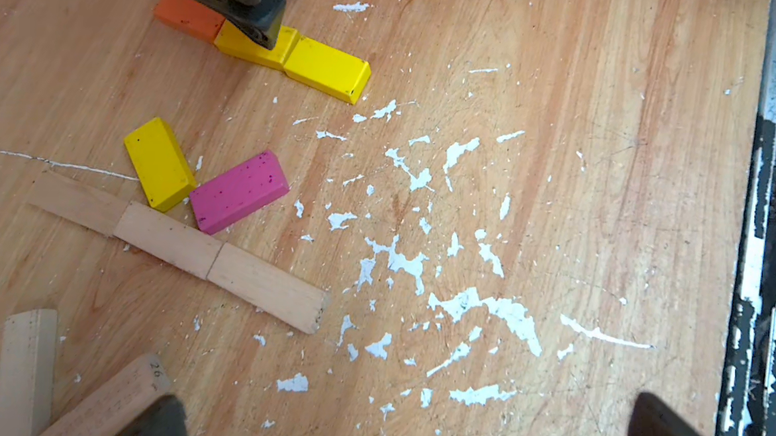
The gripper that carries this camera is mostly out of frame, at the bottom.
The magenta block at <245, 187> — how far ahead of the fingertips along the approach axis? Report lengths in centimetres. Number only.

19.6

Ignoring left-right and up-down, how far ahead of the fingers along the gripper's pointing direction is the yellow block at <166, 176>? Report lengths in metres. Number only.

0.209

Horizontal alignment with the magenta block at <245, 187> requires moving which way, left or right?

left

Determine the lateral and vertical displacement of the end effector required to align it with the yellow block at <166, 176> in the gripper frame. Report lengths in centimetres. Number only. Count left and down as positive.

16.5, 5.8

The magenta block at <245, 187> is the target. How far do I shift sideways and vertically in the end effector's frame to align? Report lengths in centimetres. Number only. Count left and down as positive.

10.7, 5.9

